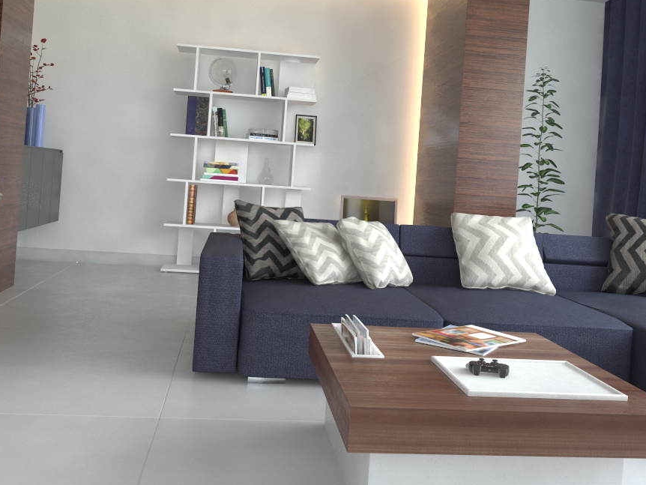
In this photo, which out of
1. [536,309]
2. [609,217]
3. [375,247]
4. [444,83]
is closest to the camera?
[536,309]

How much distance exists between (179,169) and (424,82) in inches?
86.3

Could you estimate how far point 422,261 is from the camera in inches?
142

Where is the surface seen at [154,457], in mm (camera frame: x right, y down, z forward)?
(-483, 612, 1970)

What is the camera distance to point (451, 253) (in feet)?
12.0

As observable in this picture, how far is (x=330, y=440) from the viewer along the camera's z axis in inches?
86.3

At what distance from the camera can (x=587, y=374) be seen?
185cm

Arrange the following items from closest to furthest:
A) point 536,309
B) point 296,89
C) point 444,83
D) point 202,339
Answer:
point 202,339
point 536,309
point 444,83
point 296,89

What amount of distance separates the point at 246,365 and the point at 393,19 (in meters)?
3.92

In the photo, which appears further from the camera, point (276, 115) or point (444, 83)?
point (276, 115)

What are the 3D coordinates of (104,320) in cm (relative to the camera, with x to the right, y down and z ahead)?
(-116, 41, 356)

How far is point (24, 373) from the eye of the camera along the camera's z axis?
2.61 metres

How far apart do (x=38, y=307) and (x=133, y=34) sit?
2.63 meters

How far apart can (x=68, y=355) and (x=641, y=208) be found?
4262 millimetres

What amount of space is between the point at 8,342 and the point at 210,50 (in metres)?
3.01

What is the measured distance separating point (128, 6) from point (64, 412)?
404 centimetres

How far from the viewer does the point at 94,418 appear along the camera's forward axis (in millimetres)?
2223

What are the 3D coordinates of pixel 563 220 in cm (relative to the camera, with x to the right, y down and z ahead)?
(212, -20, 587)

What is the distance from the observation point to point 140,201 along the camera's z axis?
5498 mm

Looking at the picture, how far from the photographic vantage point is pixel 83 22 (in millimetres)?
5282

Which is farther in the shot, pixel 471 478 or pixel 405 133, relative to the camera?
pixel 405 133

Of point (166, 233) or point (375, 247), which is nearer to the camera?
point (375, 247)

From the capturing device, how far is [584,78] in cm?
576
